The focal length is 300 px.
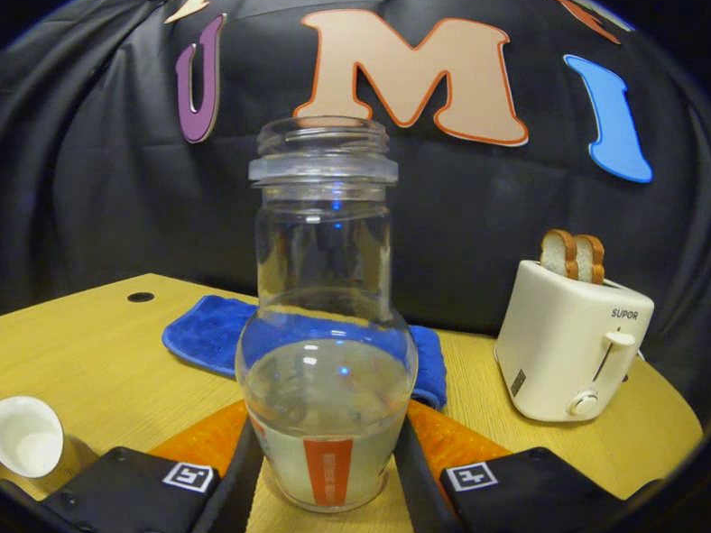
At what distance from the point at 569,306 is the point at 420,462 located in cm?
20.6

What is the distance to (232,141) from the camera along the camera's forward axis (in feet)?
1.429

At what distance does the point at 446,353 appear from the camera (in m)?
0.383

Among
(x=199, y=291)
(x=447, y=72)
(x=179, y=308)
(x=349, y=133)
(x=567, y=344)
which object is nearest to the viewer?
(x=349, y=133)

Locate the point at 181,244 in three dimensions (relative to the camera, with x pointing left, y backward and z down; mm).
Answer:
(374, -539, -57)

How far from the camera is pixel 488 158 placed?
0.360m

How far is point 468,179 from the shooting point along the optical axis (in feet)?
1.240

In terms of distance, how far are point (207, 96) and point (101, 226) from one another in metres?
0.573

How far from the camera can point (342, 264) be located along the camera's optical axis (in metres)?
0.074

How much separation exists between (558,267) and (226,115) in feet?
1.887

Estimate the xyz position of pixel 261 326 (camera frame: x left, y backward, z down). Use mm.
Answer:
(29, -83, 21)

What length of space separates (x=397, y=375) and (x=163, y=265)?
675 mm

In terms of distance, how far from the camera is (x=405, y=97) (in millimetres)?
362

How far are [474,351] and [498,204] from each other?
0.249 metres

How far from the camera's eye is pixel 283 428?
7.2cm

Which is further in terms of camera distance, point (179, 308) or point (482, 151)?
point (179, 308)

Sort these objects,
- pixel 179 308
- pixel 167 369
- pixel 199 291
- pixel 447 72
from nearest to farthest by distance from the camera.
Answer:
pixel 167 369 → pixel 447 72 → pixel 179 308 → pixel 199 291

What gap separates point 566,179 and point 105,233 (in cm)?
108.8

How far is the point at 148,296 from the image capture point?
1.537ft

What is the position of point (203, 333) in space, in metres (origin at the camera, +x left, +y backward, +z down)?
(0.189, -0.314, 0.094)

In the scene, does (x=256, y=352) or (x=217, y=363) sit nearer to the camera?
(x=256, y=352)

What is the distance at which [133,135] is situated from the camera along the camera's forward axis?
49.1cm

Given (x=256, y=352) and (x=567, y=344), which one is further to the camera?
(x=567, y=344)
